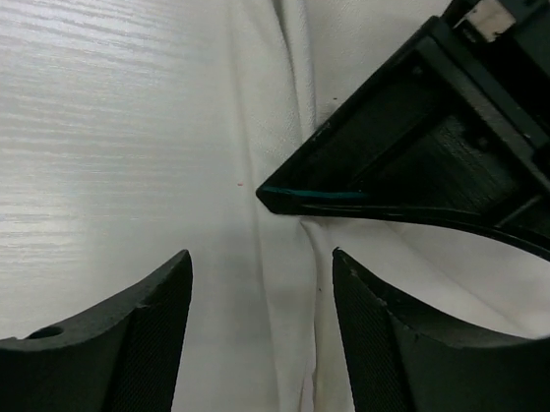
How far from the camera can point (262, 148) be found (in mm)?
170

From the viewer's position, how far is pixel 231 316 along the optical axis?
7.00 inches

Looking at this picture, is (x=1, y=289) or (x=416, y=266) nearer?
(x=1, y=289)

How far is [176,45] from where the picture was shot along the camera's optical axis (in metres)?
0.153

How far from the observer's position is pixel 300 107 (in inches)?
6.81

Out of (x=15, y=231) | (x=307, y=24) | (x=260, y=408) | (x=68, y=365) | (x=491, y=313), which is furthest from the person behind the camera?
(x=491, y=313)

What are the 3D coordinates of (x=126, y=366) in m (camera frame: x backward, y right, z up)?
(-0.079, -0.031, -0.033)

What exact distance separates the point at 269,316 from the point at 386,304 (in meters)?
0.098

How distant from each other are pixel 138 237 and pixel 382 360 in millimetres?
111

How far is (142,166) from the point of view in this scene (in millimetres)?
155

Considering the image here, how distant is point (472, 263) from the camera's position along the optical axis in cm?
22.3

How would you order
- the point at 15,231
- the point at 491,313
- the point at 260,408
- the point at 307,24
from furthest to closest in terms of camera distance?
the point at 491,313 → the point at 260,408 → the point at 307,24 → the point at 15,231

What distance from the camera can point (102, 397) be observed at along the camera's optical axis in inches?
2.66

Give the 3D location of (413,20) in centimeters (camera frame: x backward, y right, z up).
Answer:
(-18.7, 6.7, 9.0)

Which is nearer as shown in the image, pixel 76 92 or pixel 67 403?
pixel 67 403

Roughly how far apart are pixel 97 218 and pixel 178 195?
0.109ft

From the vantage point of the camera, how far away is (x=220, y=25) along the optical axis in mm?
157

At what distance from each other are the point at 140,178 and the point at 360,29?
12.1cm

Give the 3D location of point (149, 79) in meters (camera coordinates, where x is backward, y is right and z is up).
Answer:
(-0.151, -0.050, 0.051)

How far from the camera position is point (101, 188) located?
0.496ft

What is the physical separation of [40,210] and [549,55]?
0.170 meters

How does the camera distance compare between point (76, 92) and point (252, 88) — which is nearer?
point (76, 92)

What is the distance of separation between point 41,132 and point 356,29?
0.464 ft
